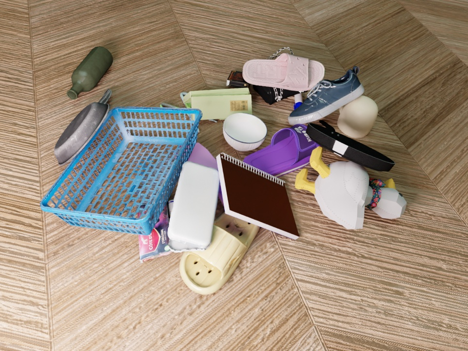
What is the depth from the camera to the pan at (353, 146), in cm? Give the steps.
Edges: (307, 124), (390, 170)
Real size across the view ≈ 24.4 cm
Size in pixels = √((390 - 307)² + (170 - 124)²) = 95 px
Focal length ≈ 450 px
Depth = focal length × real size / size in pixels = 450 × 24.4 / 95 = 115.6 cm
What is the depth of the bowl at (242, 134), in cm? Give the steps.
Edges: (222, 132), (267, 132)
Real size across the view ≈ 11.9 cm
Size in pixels = 267 - 222 = 45 px
Depth = focal length × real size / size in pixels = 450 × 11.9 / 45 = 119.0 cm
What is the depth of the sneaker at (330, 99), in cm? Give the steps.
Edges: (288, 120), (358, 78)
Real size across the view ≈ 23.1 cm
Size in pixels = √((358 - 288)² + (120 - 78)²) = 82 px
Depth = focal length × real size / size in pixels = 450 × 23.1 / 82 = 126.8 cm
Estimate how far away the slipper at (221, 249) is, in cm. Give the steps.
Edges: (256, 225), (192, 291)
Real size across the view ≈ 19.8 cm
Size in pixels = √((256 - 192)² + (291 - 225)²) = 92 px
Depth = focal length × real size / size in pixels = 450 × 19.8 / 92 = 96.8 cm
